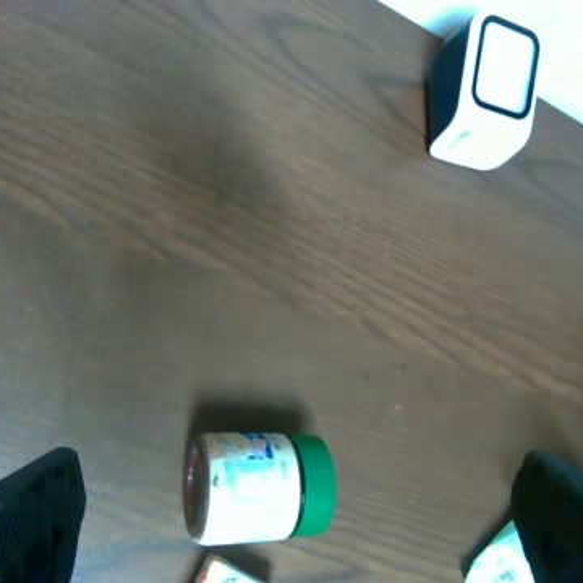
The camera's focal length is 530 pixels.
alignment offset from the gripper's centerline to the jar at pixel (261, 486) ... Left by 20 millimeters, down by 169 millimeters.
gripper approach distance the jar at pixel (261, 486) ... 159 millimeters.
